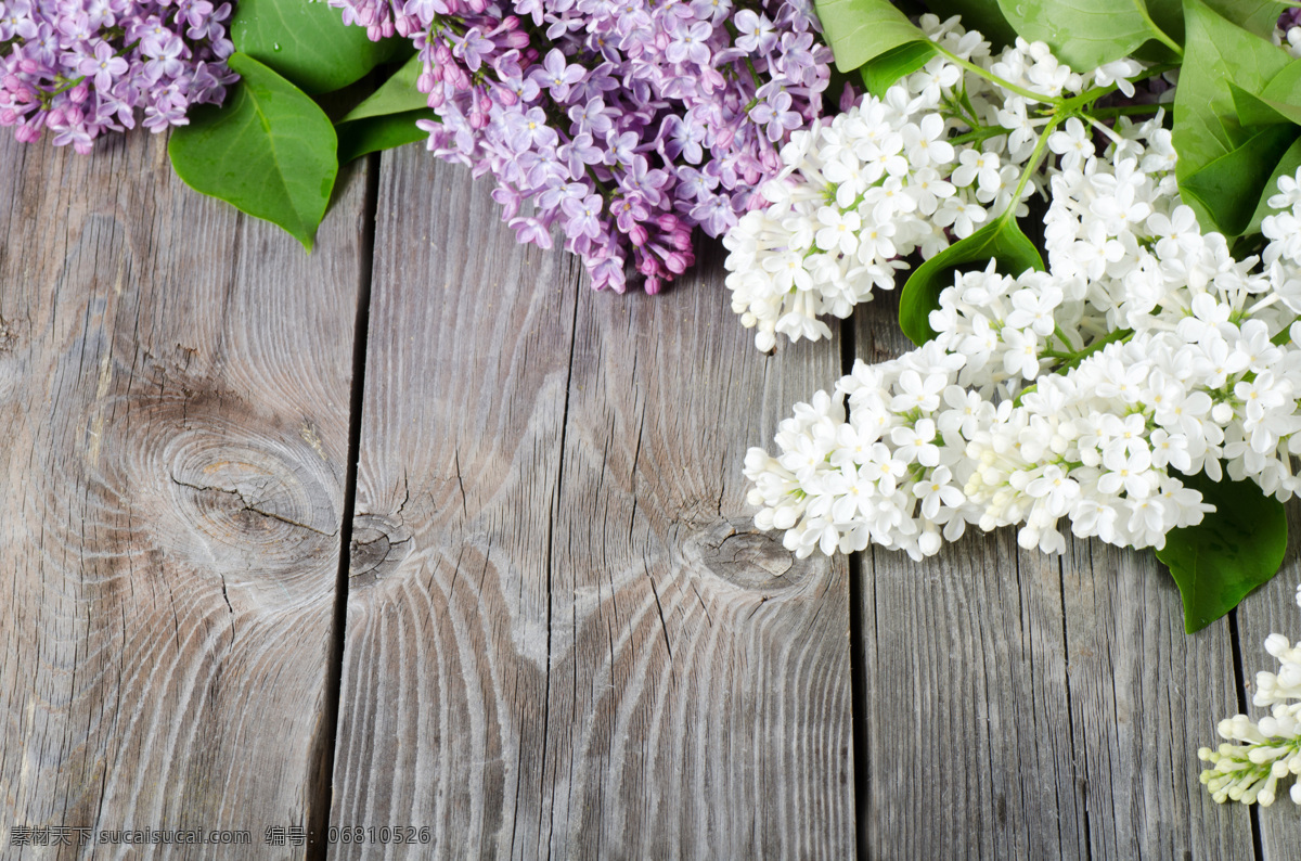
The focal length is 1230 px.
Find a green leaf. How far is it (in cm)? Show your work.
Location: (261, 151)
Edges: (202, 106), (324, 208)
Size in pixels = √((324 − 202)² + (208 − 106)²) = 159 px
Actual size ≈ 4.5 cm
Distance = focal length × actual size / size in pixels = 1230 × 4.5 / 159 = 34.8 cm
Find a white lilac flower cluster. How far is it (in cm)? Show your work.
Location: (896, 180)
Edges: (735, 305), (1133, 63)
Size in pixels = √((1133 − 735)² + (305 − 63)²) = 466 px
Actual size ≈ 11.3 cm
Distance = focal length × actual size / size in pixels = 1230 × 11.3 / 466 = 29.8 cm
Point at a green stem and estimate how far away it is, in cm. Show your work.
Location: (995, 78)
Edges: (932, 43), (1059, 104)
Size in pixels = √((1059 − 932)² + (104 − 43)²) = 141 px
Actual size ≈ 3.3 cm
Distance = focal length × actual size / size in pixels = 1230 × 3.3 / 141 = 28.8 cm
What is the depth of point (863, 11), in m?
0.293
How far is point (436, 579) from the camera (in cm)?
32.9
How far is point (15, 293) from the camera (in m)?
0.354
